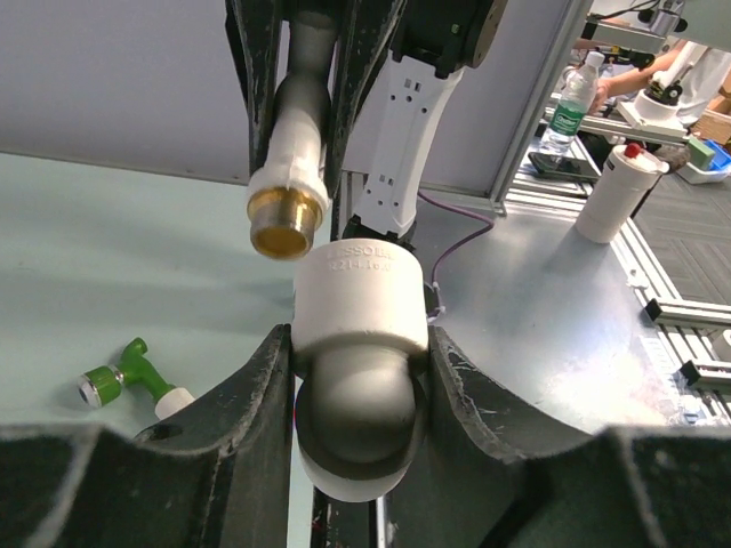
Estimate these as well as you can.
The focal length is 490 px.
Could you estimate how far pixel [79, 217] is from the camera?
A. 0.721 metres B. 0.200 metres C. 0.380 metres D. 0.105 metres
A

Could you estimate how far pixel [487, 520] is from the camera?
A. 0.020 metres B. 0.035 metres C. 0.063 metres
C

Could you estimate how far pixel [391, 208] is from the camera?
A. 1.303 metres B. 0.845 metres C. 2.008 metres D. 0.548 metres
D

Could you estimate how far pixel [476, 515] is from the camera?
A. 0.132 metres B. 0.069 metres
B

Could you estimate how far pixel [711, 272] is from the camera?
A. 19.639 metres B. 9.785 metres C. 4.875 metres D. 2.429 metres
D

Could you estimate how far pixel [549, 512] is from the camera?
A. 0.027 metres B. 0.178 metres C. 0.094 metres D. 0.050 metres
D

